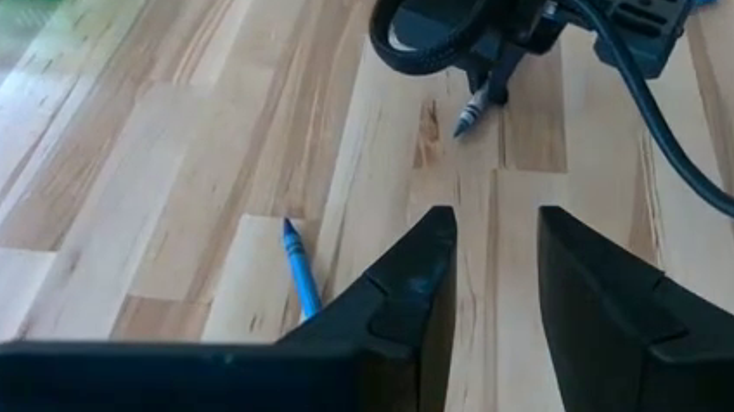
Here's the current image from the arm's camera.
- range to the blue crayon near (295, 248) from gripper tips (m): 0.199
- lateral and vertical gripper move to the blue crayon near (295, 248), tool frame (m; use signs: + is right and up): [-0.089, -0.094]
